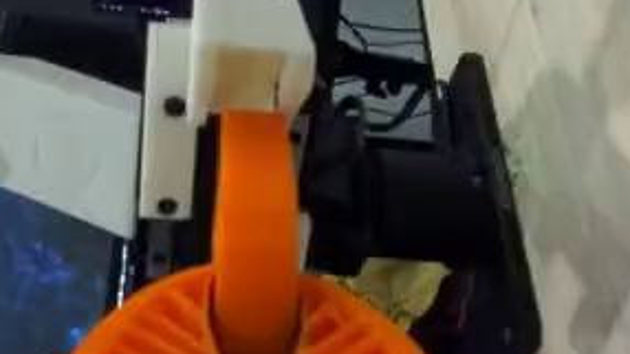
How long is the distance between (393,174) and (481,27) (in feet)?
0.433

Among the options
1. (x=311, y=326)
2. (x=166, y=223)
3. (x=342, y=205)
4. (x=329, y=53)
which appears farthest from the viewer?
(x=329, y=53)

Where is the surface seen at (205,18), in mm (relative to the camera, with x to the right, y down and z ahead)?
(-33, -47, 240)

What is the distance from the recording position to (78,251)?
2.477 metres

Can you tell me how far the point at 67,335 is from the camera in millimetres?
2329

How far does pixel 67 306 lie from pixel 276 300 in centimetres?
235.5

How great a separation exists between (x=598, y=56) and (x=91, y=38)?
8.94 inches

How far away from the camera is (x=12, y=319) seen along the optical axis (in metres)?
2.312

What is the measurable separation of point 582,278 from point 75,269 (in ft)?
7.424

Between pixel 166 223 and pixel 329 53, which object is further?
pixel 329 53

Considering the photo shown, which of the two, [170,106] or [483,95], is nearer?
[170,106]

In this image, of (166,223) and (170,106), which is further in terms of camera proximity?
(166,223)

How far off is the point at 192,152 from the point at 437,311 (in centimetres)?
26.8

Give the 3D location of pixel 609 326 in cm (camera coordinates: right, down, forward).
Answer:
(12.1, 6.3, 34.3)

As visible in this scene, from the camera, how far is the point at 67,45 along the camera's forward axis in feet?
1.186

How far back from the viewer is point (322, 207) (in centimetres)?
40.0

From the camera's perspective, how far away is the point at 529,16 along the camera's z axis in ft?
1.480

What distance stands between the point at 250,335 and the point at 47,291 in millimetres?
2375

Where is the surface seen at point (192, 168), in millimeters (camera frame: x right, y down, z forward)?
(-44, -3, 289)

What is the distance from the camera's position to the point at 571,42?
0.401 meters

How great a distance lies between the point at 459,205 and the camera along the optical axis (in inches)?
17.54

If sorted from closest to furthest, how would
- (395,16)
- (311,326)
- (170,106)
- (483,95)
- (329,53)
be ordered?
(311,326) → (170,106) → (483,95) → (329,53) → (395,16)

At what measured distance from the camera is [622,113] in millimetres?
351
